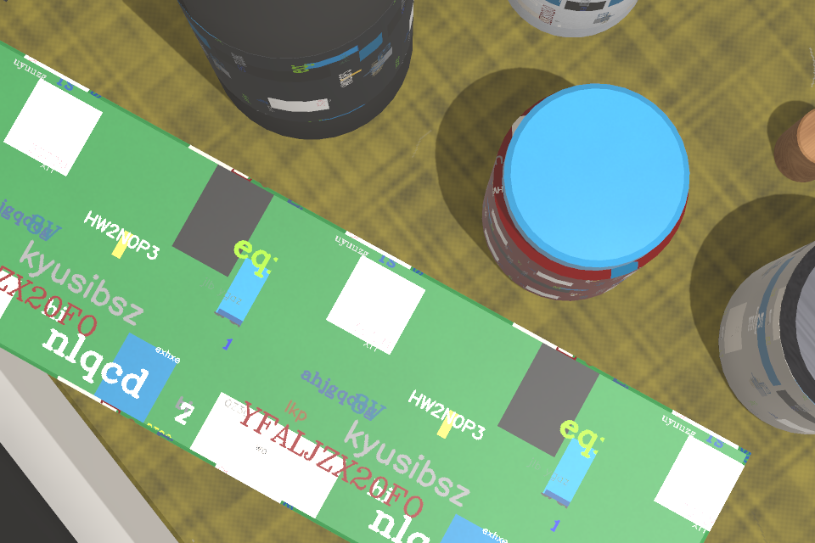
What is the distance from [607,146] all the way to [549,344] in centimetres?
21.8

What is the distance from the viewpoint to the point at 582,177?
0.58 meters

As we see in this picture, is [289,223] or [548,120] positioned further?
[548,120]

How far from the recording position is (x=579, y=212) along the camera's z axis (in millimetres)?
582

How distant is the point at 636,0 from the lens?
27.09 inches

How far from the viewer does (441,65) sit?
0.70m

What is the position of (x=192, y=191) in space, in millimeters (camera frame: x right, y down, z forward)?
(-43, -16, 377)

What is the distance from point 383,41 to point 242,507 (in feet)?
0.64

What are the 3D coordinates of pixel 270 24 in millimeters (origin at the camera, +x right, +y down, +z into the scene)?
(-37, -68, 512)

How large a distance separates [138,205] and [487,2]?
0.35 metres

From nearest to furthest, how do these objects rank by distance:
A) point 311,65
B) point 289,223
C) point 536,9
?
point 289,223
point 311,65
point 536,9

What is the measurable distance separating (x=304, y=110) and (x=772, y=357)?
0.581 feet

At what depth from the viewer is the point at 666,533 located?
0.37m

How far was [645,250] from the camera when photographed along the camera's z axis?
1.910ft

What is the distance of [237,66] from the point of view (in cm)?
58.3

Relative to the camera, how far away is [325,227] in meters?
0.38

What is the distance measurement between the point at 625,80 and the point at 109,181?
359mm

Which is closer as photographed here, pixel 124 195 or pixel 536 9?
pixel 124 195

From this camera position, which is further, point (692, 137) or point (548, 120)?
point (692, 137)

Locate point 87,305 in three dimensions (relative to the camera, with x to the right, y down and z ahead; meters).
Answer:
(-0.064, 0.007, 0.375)

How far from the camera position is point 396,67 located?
0.65 meters

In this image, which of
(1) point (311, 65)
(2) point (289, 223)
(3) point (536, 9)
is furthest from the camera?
(3) point (536, 9)

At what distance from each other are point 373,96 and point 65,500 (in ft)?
3.03
